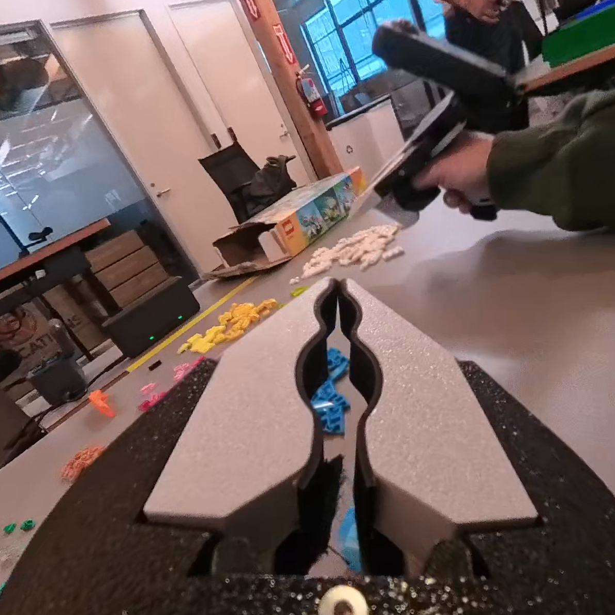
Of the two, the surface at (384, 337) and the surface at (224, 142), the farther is the surface at (224, 142).
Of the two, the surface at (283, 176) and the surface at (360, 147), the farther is the surface at (360, 147).
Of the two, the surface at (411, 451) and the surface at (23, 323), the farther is the surface at (23, 323).
